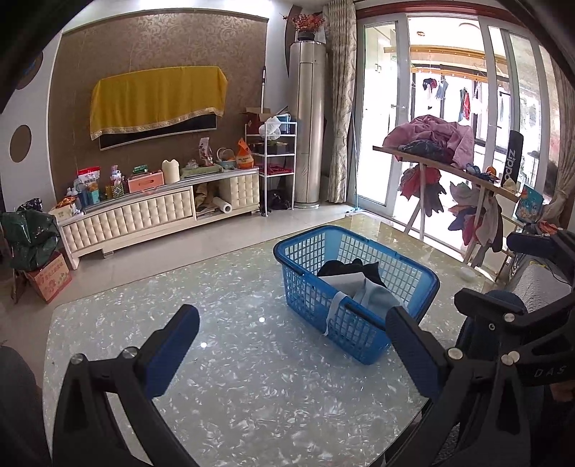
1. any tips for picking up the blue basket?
grip it by the rim and keep it level
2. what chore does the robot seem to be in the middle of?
sorting or picking up laundry
3. does the spot at (373,298) sit further than 0.4 m away from the lens
No
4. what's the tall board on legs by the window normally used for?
ironing clothes
